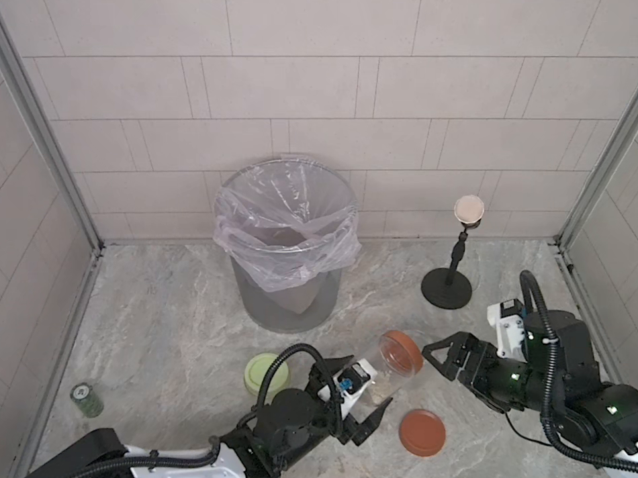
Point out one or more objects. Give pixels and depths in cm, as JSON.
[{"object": "metal mesh waste bin", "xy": [260, 304], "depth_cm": 107.3}, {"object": "black microphone stand", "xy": [436, 281], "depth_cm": 114.9}]
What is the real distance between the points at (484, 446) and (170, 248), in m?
0.82
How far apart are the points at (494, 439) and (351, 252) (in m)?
0.43
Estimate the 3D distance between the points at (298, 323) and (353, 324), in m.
0.12
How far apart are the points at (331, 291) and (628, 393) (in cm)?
65.7
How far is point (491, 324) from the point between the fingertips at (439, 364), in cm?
9.8
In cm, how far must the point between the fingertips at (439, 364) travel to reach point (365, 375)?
14.3
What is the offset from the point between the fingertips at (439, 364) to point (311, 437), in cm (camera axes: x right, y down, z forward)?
-19.3, 9.1, -6.2
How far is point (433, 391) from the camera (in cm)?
96.5
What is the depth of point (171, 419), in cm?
92.2
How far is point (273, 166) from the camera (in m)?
0.99
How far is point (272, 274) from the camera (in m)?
0.88
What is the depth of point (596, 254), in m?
1.14
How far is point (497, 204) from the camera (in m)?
1.18
